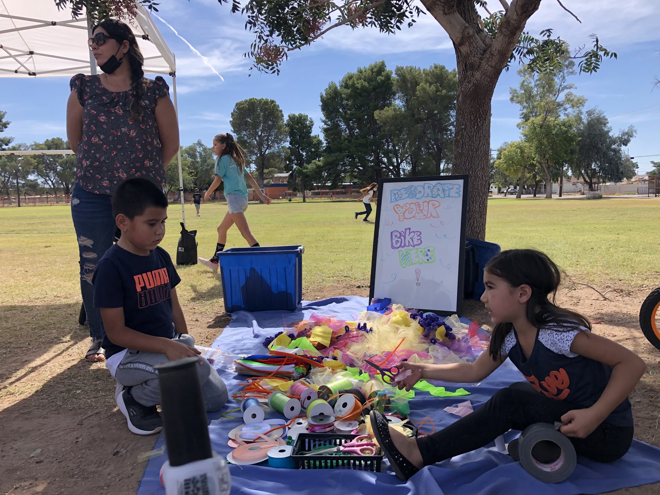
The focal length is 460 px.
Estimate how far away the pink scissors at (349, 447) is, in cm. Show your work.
Edges: (304, 453), (376, 453)
Actual size across the view ≈ 35.1 cm
Size in the image = 376 - 304 = 72 px
Depth = focal length × actual size / size in the image = 460 × 35.1 / 72 = 224.2 cm
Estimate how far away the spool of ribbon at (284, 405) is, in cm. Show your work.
Edges: (268, 398), (300, 411)
Actual size across the view ≈ 19.8 cm
Size in the image = √((300 - 268)² + (411 - 398)²) = 35 px
Depth = focal length × actual size / size in the image = 460 × 19.8 / 35 = 260.2 cm
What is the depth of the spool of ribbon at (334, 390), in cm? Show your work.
Edges: (318, 397), (351, 381)
Actual size across the view ≈ 22.3 cm
Size in the image = √((351 - 318)² + (397 - 381)²) = 37 px
Depth = focal length × actual size / size in the image = 460 × 22.3 / 37 = 277.2 cm
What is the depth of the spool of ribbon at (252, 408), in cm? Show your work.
Edges: (251, 396), (251, 423)
Actual size across the view ≈ 15.2 cm
Size in the image = 423 - 396 = 27 px
Depth = focal length × actual size / size in the image = 460 × 15.2 / 27 = 259.0 cm
